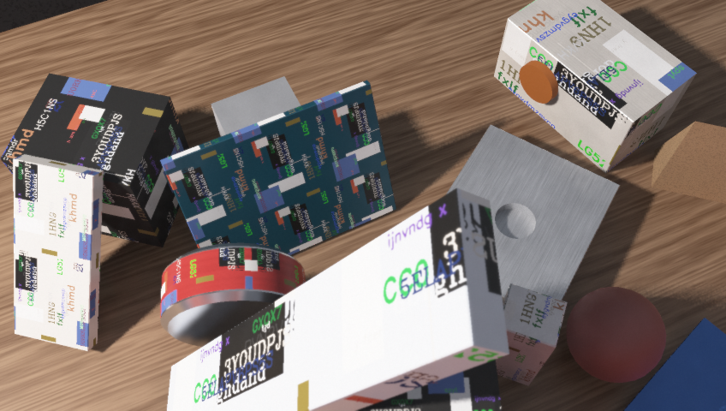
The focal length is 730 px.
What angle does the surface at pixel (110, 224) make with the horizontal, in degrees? 90
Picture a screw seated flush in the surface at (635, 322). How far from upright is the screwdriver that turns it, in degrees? 9
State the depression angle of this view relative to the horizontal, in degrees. 61
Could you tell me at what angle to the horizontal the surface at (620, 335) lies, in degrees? 24
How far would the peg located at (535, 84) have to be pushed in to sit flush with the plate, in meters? 0.006
